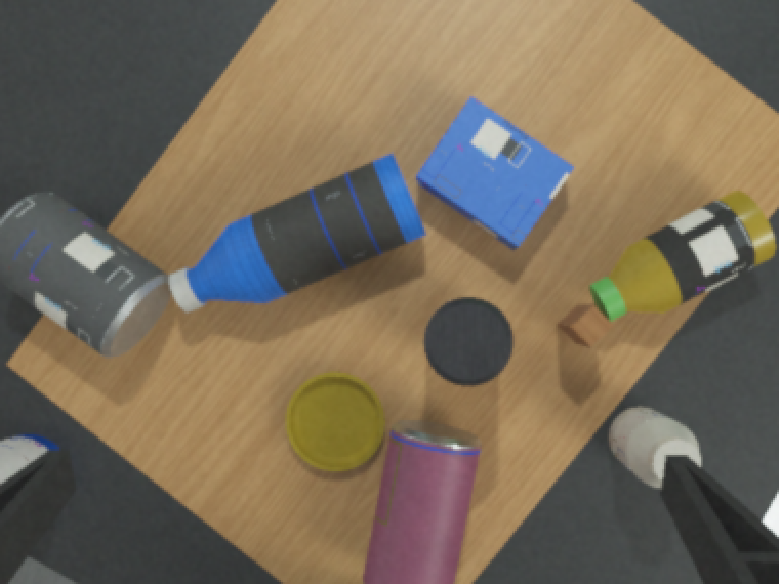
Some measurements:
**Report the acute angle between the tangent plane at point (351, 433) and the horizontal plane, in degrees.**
0°

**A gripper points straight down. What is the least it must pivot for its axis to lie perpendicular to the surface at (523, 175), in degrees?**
0°

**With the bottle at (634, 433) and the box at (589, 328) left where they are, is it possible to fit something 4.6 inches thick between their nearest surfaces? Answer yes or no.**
no

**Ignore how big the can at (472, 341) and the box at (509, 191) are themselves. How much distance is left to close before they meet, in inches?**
1.8 inches

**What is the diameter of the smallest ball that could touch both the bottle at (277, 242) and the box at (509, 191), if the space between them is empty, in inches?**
0.3 inches

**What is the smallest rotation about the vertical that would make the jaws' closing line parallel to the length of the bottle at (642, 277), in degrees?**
28°

